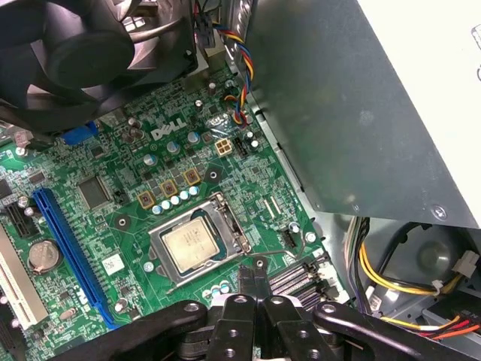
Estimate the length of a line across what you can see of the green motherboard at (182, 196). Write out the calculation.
Physical span ≈ 20.1 cm
Opposite edges: (19, 257), (278, 161)
Span in pixels = √((278 - 19)² + (257 - 161)²) = 276 px
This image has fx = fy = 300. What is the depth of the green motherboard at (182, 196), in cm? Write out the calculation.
Depth = focal length × physical span / span in pixels = 300 × 20.1 / 276 = 21.8 cm
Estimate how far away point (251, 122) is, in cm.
22.9
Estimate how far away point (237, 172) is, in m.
0.227
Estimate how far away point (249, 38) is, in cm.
18.8
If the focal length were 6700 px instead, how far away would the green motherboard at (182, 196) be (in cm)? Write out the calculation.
Depth = focal length × physical span / span in pixels = 6700 × 20.1 / 276 = 487.9 cm
